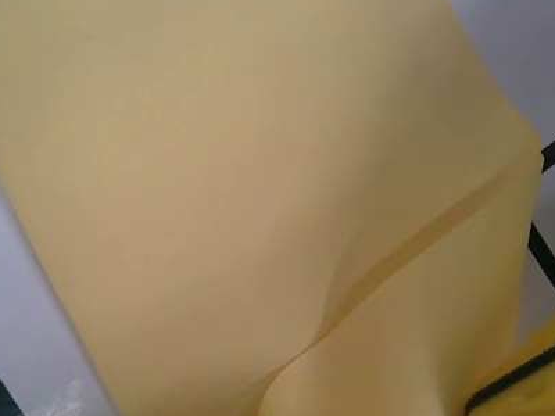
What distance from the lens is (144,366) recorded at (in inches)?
3.60

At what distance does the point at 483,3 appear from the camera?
0.398ft

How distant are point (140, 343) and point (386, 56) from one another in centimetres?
7.3

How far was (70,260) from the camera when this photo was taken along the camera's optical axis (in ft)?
0.302

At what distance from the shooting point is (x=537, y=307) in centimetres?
11.1

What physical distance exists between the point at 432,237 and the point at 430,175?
0.013m

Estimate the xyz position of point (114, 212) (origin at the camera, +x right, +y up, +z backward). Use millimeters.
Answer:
(-29, -1, -95)

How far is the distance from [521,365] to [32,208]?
0.084 meters

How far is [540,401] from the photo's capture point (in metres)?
0.070

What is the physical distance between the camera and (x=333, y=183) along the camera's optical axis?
10.6 cm

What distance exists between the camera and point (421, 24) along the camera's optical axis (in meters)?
0.117

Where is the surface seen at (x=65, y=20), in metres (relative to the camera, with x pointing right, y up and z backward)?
(-0.038, 0.034, -0.100)

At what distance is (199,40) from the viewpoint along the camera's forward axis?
0.105 metres

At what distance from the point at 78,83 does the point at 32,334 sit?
45 mm

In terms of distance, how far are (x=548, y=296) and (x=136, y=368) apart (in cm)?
8.2

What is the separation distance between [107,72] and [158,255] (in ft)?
0.113

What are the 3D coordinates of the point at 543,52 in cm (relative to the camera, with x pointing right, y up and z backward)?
(5.6, 3.3, -12.2)

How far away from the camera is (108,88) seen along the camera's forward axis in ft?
0.326
